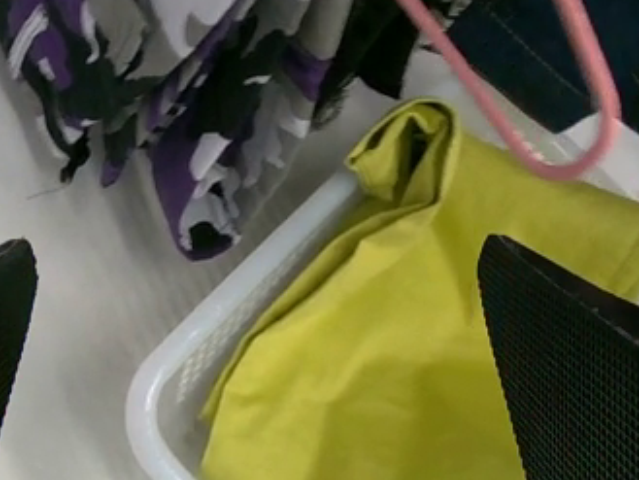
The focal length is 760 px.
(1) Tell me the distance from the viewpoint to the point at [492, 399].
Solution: 50.6 centimeters
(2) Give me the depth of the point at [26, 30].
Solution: 41.5 centimeters
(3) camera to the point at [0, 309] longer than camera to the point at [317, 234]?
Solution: No
